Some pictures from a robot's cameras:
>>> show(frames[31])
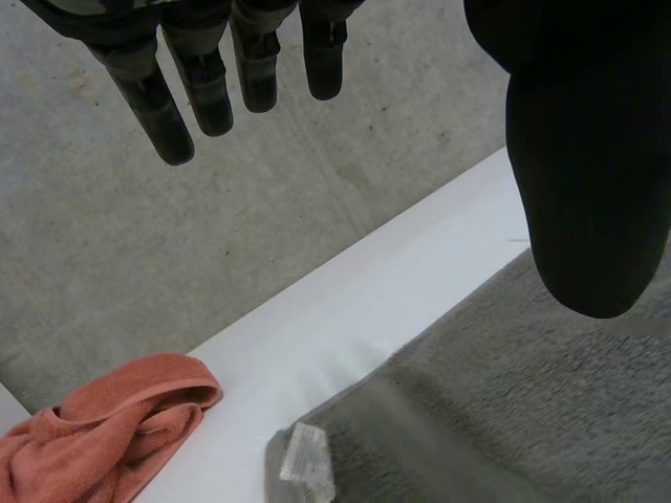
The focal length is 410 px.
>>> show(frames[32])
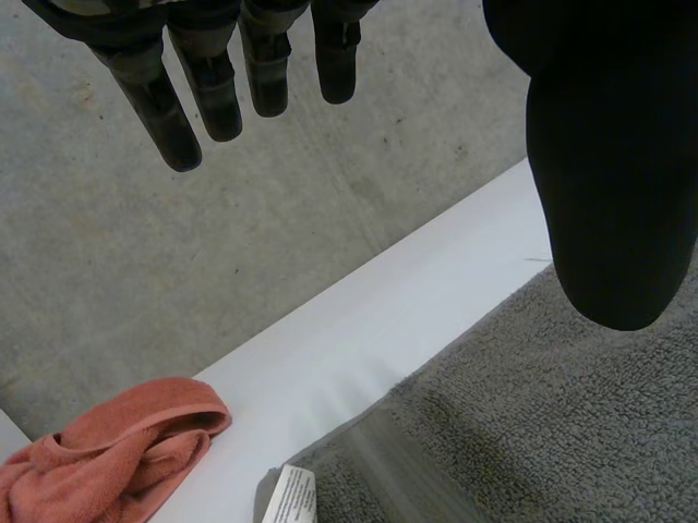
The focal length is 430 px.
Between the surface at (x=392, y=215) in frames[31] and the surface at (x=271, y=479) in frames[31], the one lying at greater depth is the surface at (x=392, y=215) in frames[31].
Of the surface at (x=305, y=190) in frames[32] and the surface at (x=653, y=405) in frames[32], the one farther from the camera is the surface at (x=305, y=190) in frames[32].
